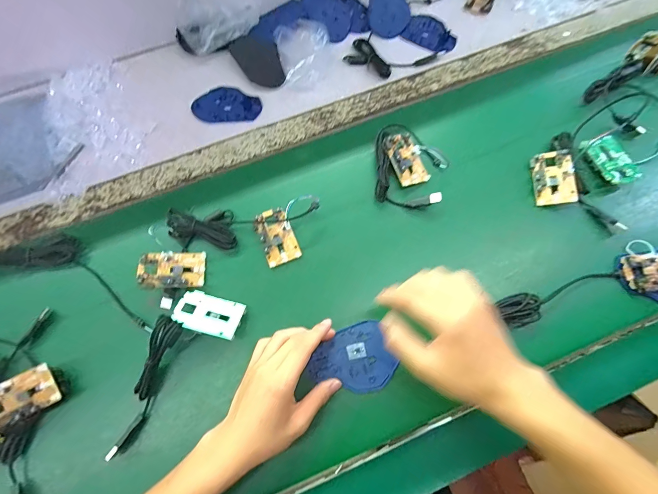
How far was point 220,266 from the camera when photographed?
1.376 ft

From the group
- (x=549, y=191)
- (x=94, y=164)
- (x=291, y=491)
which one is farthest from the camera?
(x=94, y=164)

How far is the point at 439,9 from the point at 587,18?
255 mm

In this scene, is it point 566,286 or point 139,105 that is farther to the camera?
point 139,105

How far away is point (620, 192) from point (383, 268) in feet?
1.098

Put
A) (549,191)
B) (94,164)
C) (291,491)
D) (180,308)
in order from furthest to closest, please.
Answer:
(94,164)
(549,191)
(180,308)
(291,491)

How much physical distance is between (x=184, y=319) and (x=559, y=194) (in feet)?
1.662

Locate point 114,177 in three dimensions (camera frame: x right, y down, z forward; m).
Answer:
(-0.317, -0.103, 0.465)

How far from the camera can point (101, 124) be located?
509mm

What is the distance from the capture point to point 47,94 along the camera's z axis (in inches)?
20.53

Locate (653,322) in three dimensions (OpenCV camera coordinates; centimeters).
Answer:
(38.8, 9.1, 37.5)

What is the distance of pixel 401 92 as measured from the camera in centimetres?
50.3

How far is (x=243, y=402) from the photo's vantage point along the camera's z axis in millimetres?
320

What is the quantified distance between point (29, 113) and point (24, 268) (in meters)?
0.262

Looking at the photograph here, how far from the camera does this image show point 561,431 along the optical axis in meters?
0.245

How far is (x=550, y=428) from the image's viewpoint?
247 mm

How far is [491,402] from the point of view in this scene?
0.256 m

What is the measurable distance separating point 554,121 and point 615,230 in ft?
0.588

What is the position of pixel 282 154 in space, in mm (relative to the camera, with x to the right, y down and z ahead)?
(-69, -140, 472)

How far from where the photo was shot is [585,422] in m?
0.248

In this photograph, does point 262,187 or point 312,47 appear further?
point 312,47

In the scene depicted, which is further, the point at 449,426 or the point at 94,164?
the point at 94,164

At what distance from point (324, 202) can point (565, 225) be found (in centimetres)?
32.3
